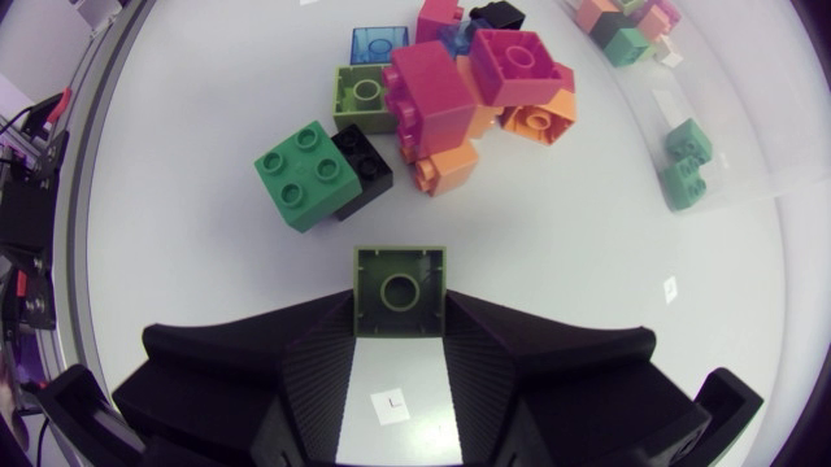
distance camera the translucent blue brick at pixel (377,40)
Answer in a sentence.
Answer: I'd say 5.6 inches.
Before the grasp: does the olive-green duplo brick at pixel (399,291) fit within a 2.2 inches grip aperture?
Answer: yes
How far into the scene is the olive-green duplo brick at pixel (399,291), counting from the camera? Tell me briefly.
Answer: Roughly 3.8 inches.
